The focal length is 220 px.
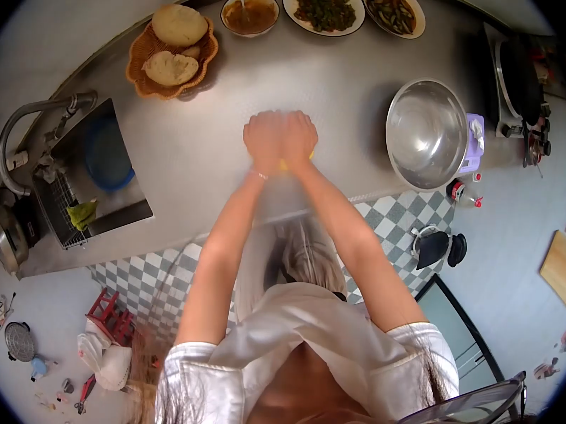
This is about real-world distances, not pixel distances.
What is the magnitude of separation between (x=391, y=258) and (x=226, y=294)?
164.8 cm

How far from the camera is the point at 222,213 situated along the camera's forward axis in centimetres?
36.0

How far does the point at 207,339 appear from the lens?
22.7 cm

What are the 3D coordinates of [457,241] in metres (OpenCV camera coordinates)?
(1.277, 0.216, 1.207)

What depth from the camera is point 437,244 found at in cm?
134.4

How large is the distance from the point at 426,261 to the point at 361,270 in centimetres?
152.4

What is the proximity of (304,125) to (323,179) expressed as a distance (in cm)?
11.5

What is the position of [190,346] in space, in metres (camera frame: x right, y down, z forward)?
(-0.110, 0.163, 0.209)

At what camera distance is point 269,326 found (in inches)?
9.90

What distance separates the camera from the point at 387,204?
1401 millimetres

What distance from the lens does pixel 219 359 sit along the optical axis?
0.201m

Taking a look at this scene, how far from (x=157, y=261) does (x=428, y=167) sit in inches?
75.36

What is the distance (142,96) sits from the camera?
335 millimetres

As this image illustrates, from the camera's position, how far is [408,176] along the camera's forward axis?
18.57 inches

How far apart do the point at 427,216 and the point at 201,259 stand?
1.740 m

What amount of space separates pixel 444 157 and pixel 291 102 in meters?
0.885

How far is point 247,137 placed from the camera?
1.385 feet

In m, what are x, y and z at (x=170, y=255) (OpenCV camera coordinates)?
(-0.881, 0.339, 1.529)
